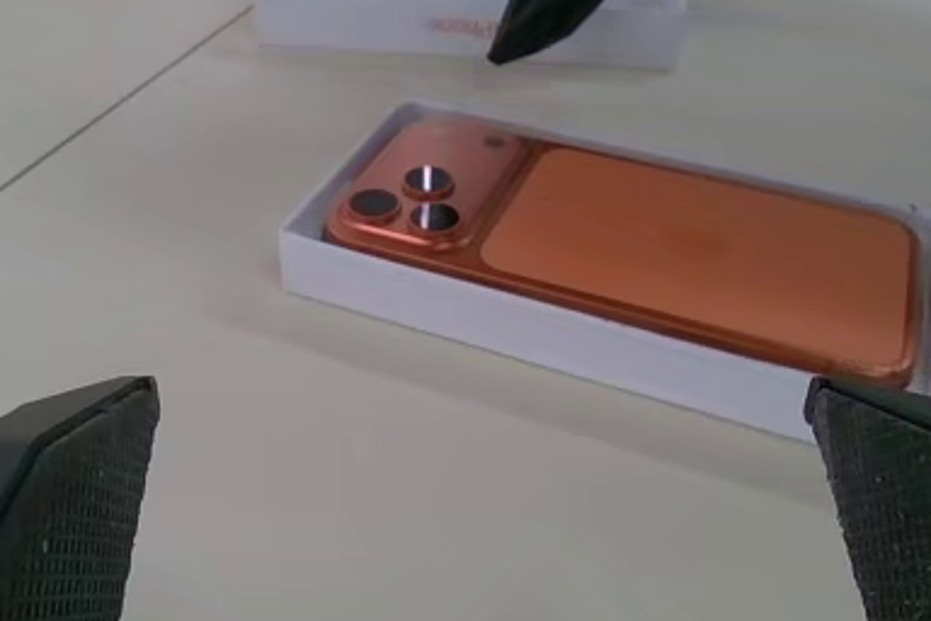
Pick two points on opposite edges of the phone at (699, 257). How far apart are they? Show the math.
True size ≈ 16.4 cm
Edges: (351, 178), (921, 309)
Size in pixels = √((921 − 351)² + (309 − 178)²) = 585 px
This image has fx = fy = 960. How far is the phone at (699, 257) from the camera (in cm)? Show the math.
Distance = focal length × true size ÷ size in pixels = 960 × 16.4 ÷ 585 = 26.9 cm
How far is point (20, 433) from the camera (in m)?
0.078
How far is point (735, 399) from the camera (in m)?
0.245
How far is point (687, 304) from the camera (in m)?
0.252
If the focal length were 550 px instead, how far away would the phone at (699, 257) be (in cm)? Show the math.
Distance = focal length × true size ÷ size in pixels = 550 × 16.4 ÷ 585 = 15.4 cm
